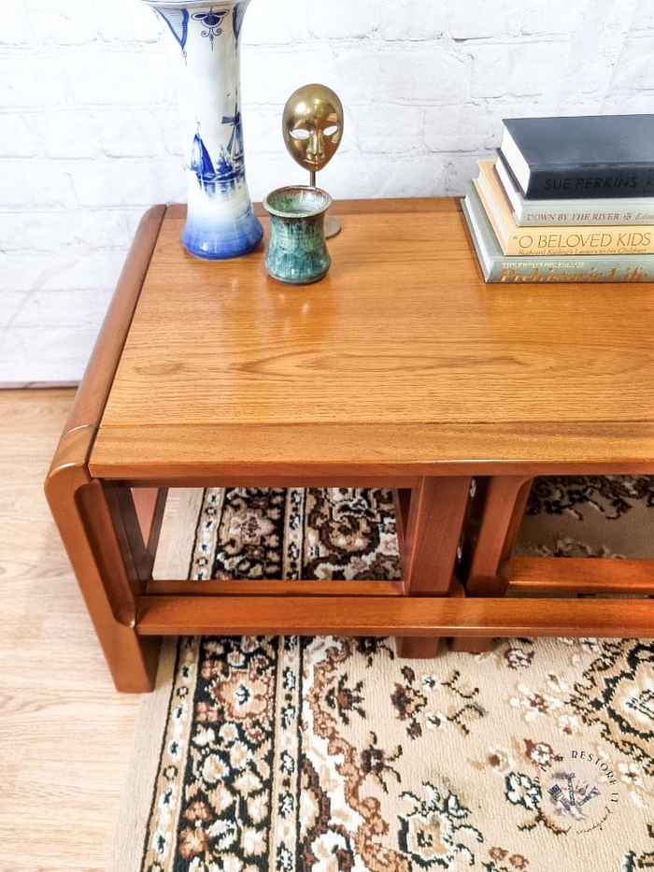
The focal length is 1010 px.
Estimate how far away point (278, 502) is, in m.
1.535
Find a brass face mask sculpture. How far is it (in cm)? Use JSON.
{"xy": [314, 133], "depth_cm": 125.4}
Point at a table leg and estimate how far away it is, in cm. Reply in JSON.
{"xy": [102, 575], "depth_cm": 116.3}
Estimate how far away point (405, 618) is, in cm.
123.2
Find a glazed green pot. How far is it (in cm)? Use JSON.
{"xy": [297, 235], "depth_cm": 120.9}
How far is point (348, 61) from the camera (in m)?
1.389
